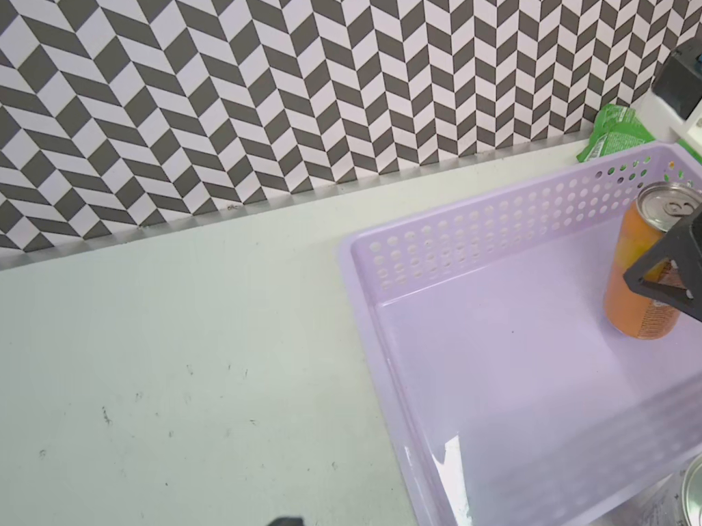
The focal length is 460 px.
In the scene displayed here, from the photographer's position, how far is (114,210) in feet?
1.84

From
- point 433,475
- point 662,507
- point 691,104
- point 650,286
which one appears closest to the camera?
point 662,507

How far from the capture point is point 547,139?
55.6cm

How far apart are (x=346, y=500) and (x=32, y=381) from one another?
280 mm

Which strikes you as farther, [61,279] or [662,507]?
[61,279]

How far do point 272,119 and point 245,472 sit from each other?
30.5cm

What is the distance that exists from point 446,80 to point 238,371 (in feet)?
1.10

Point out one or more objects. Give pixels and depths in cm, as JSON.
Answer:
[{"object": "lavender basket", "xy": [505, 367], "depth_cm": 37.6}]

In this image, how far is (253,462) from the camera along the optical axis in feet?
1.26

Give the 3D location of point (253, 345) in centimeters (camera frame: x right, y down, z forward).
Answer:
(-7.6, 6.8, 44.6)

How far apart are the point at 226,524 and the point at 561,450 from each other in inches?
9.55

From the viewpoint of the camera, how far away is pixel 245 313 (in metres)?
0.47

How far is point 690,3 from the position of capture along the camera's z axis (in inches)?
17.58

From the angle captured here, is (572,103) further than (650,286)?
Yes

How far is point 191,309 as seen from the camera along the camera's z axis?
0.49 meters

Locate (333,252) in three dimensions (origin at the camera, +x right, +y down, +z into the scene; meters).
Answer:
(-0.012, -0.008, 0.496)

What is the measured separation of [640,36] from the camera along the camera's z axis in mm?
470

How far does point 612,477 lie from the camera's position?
0.30 meters
